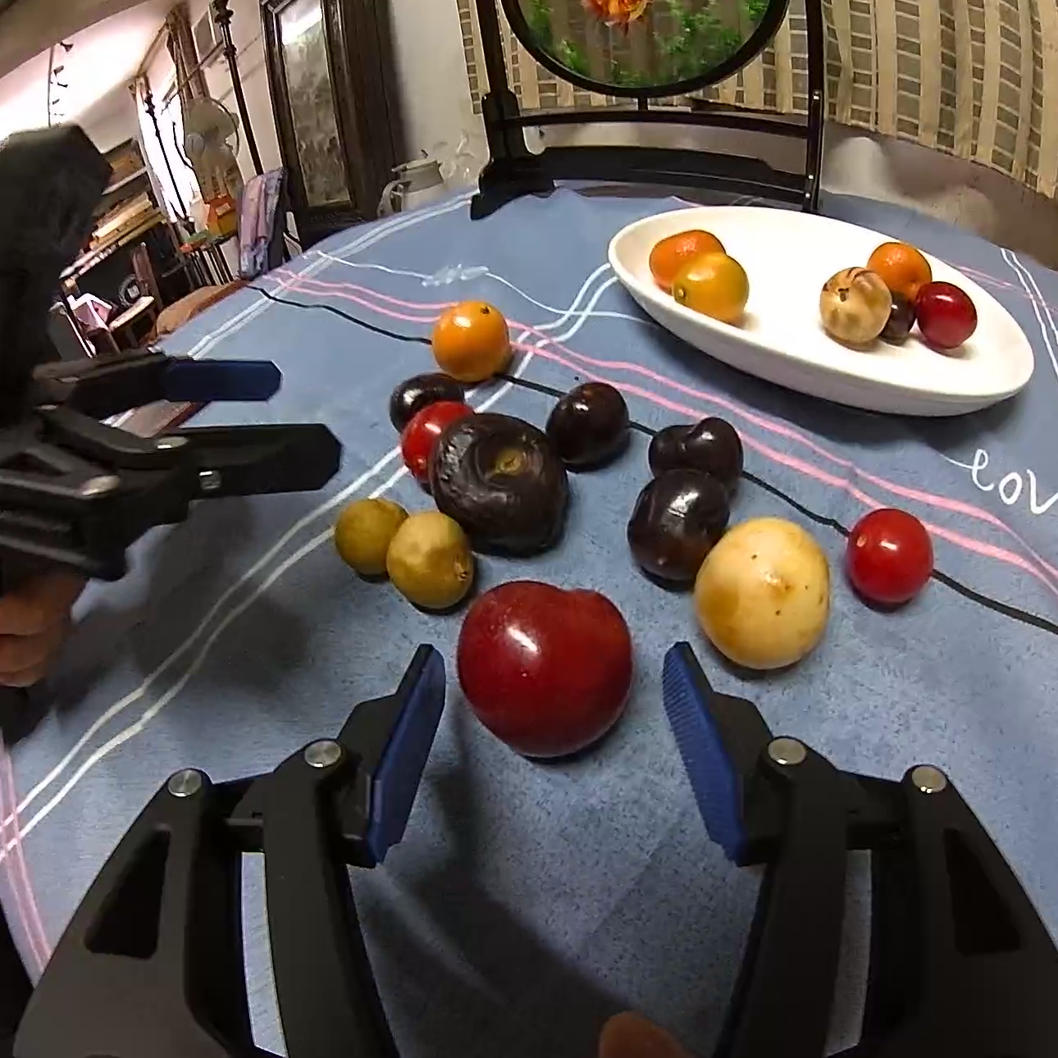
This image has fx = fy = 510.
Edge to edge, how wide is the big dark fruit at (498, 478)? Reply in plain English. The real-world width of the big dark fruit at (498, 478) is close to 0.045 m.
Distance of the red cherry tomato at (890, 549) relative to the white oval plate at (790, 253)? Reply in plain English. Taking depth into account, the white oval plate at (790, 253) and the red cherry tomato at (890, 549) are 0.276 m apart.
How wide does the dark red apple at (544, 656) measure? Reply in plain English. The physical width of the dark red apple at (544, 656) comes out to 0.038 m.
